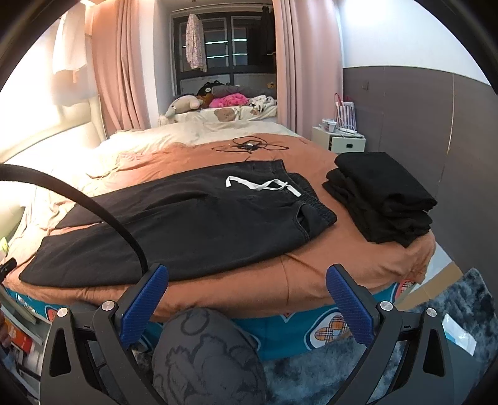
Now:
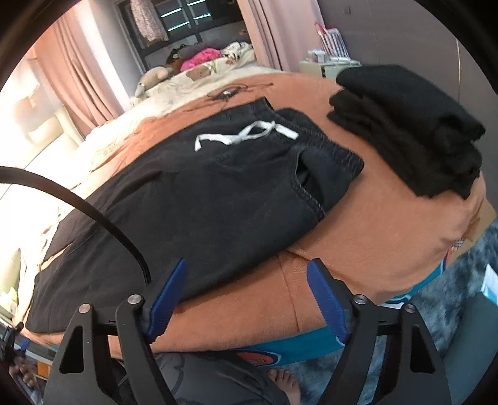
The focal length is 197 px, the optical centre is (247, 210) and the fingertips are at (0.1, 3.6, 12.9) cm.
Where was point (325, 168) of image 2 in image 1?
[313, 216]
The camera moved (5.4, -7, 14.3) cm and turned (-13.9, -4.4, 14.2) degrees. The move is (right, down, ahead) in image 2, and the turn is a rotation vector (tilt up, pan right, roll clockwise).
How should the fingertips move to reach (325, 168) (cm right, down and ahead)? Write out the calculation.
In image 1: (313, 216)
Lens distortion: too large to triangulate
Depth by eye: about 24.1 cm
Right of the camera: about 10.2 cm
Down from the camera: about -5.6 cm
From the fingertips = (right, down, depth) - fingertips = (10.2, -5.6, 24.1) - (0.1, 3.6, 12.9) = (10.1, -9.2, 11.2) cm
Would the fingertips close on that exact spot? no
